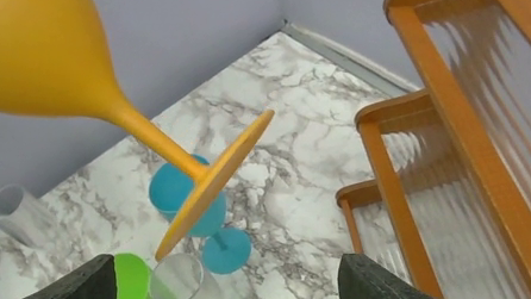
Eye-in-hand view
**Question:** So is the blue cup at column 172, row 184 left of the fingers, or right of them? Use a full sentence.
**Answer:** To center on the blue cup at column 172, row 184, the arm must translate left.

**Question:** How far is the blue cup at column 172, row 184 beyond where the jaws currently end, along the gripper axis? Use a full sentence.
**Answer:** Measured along the approach axis, the fingertips are short of the blue cup at column 172, row 184 by 0.310 m.

